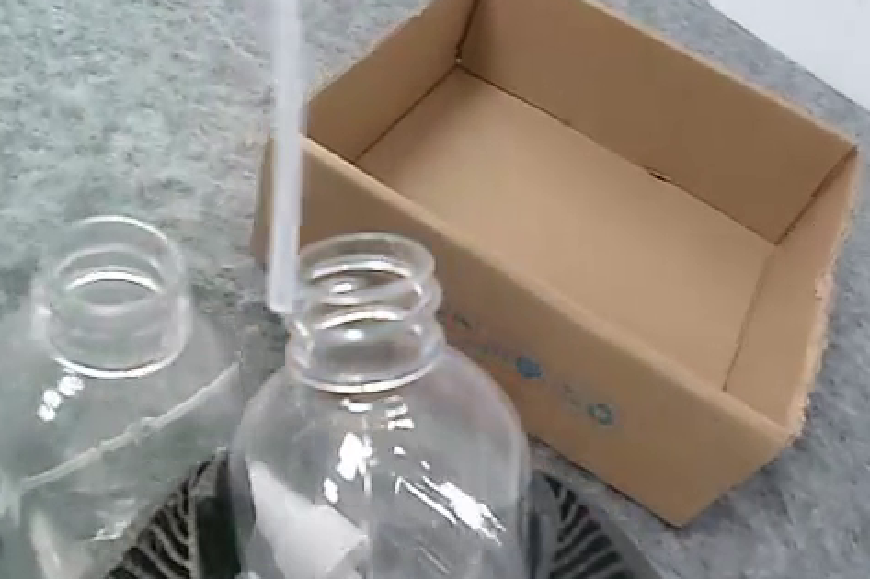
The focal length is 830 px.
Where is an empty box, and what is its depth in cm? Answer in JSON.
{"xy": [550, 368], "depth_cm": 21.6}
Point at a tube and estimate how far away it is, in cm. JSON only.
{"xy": [278, 74], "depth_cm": 31.2}
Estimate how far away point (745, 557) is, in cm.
23.9
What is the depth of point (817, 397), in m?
0.28
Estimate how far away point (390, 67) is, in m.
0.28
